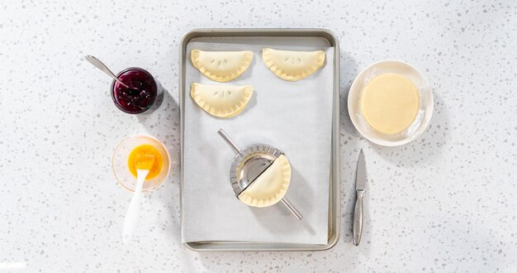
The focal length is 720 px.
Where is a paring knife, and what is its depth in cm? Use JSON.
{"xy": [359, 198], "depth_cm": 148.1}
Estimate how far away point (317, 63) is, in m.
1.466
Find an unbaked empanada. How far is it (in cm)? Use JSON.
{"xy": [221, 64], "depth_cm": 146.0}
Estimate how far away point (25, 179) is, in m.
1.509
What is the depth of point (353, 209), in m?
1.498
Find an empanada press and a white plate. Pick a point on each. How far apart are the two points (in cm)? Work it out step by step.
Empanada press: at (260, 175), depth: about 142.6 cm
White plate: at (422, 107), depth: about 149.0 cm
Gap across the image: about 36.0 cm
Depth gap = 149.0 - 142.6 = 6.4 cm
Straight-line distance = sqrt(gap across the image^2 + depth gap^2) = sqrt(36.0^2 + 6.4^2) = 36.6 cm
